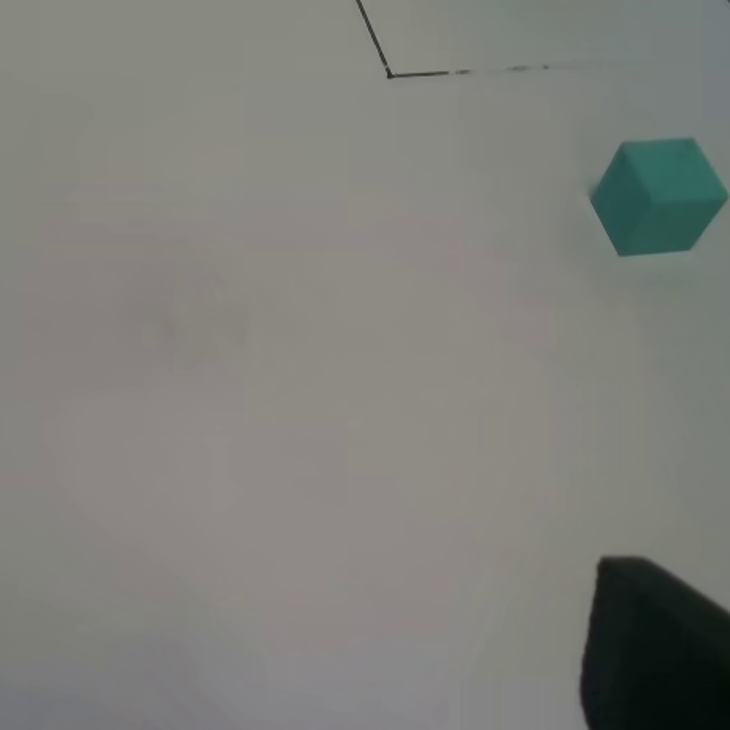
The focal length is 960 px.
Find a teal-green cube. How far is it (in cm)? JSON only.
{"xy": [659, 197], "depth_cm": 45.3}
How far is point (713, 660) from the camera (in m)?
0.092
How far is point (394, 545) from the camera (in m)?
0.376
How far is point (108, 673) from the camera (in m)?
0.335
